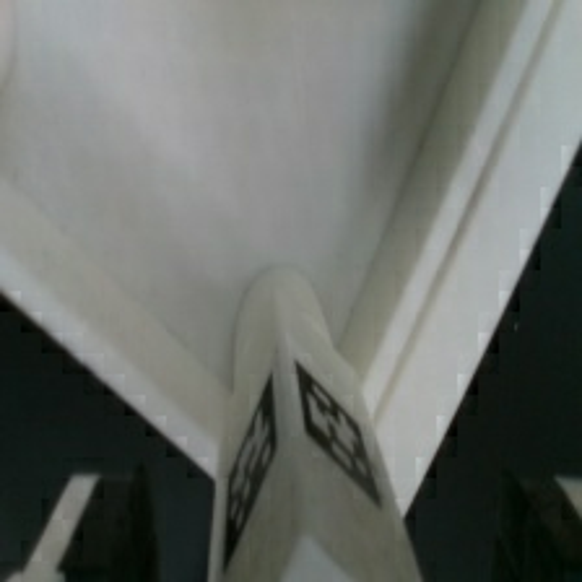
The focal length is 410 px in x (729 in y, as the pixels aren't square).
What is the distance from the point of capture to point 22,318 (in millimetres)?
143

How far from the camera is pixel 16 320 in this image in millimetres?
143

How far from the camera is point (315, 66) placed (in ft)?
0.448

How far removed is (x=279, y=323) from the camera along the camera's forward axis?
0.112 metres

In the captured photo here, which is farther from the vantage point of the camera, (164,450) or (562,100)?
(164,450)

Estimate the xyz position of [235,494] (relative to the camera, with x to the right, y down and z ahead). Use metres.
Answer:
(-0.014, 0.027, 0.096)

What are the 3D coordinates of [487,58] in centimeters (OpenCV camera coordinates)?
(5.8, -3.9, 12.4)

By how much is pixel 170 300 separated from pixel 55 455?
0.184 feet

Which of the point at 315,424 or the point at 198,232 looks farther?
the point at 198,232

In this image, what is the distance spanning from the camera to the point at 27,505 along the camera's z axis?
15.6 cm

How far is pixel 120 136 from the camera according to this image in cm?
13.4

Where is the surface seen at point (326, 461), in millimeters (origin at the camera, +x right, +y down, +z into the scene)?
(6, 19, 81)

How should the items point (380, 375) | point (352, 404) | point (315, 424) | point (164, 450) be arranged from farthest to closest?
point (164, 450) > point (380, 375) > point (352, 404) > point (315, 424)

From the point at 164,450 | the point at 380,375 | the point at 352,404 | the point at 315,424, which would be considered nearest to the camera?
the point at 315,424

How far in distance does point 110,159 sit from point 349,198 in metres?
0.081

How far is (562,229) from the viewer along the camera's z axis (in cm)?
15.9

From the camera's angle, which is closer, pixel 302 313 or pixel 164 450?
pixel 302 313

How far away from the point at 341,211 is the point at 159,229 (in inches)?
2.50

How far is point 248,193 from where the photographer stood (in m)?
0.142

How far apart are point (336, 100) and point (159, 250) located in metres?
0.067

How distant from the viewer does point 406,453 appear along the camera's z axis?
13.7 cm

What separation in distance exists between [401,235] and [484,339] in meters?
0.032
